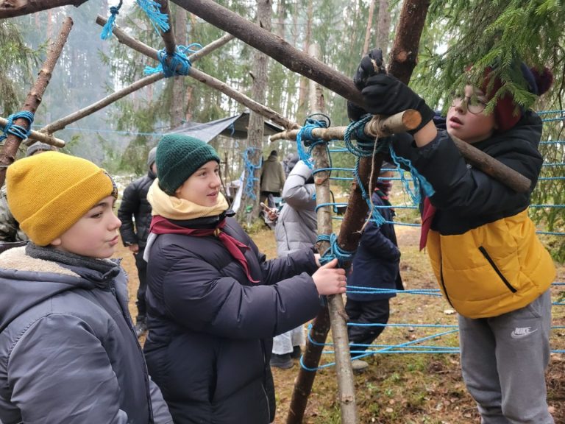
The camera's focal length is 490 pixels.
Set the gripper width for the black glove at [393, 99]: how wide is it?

0.09 m.

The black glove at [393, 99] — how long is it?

0.20 m.

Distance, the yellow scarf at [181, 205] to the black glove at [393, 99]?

0.84 m.

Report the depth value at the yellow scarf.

1.74 m.

